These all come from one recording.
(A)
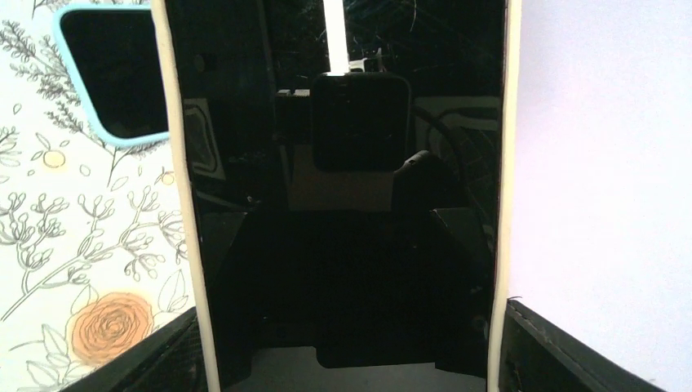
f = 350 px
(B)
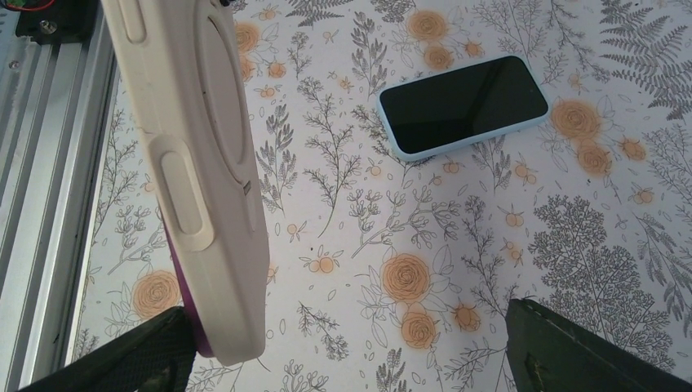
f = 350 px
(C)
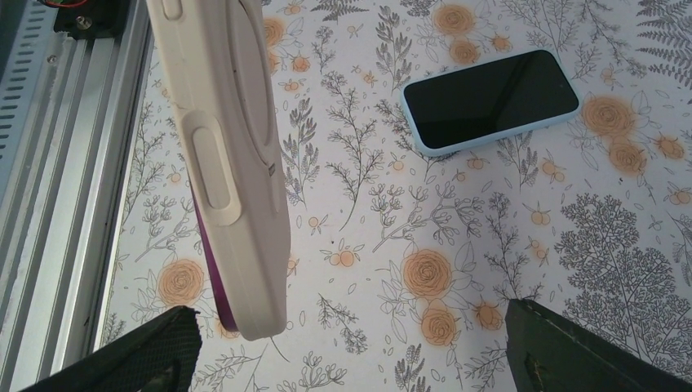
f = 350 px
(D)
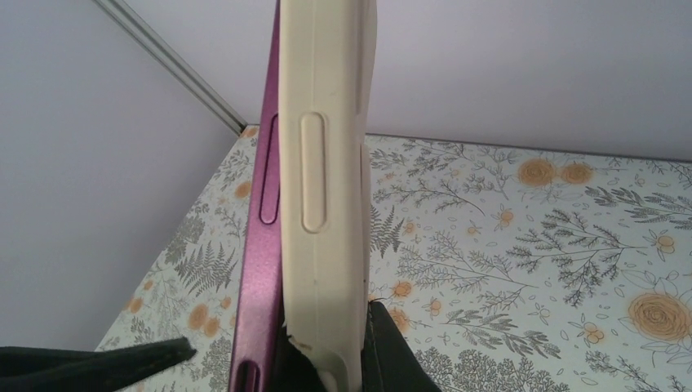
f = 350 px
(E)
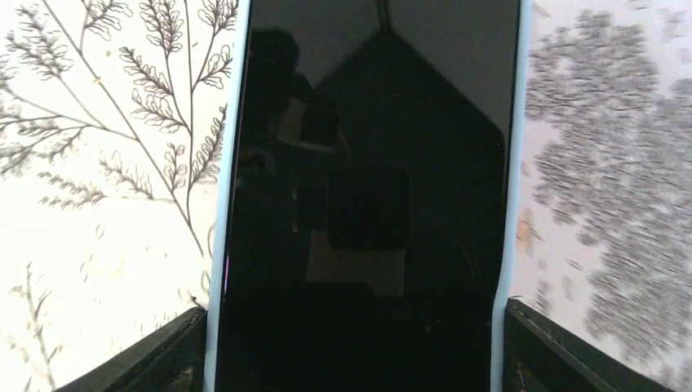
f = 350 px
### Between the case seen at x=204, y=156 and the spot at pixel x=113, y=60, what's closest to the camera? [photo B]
The case seen at x=204, y=156.

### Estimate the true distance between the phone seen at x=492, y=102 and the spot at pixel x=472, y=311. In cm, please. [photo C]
18.1 centimeters.

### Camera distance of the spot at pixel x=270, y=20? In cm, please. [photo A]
7.5 centimeters.

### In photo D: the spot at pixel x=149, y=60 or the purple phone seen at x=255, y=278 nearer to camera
The purple phone seen at x=255, y=278.

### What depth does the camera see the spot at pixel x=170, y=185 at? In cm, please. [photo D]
74.1 centimeters.

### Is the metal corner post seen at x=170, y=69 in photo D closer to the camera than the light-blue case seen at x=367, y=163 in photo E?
Nope.

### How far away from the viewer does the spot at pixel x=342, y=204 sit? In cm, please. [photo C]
30.4 centimeters.

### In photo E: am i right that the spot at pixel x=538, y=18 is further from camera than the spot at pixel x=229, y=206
Yep.

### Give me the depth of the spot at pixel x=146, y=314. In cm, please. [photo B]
27.9 centimeters.

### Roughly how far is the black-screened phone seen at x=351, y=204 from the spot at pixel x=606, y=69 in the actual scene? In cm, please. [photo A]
42.3 centimeters.

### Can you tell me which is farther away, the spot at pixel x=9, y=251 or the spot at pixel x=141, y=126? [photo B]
The spot at pixel x=9, y=251.

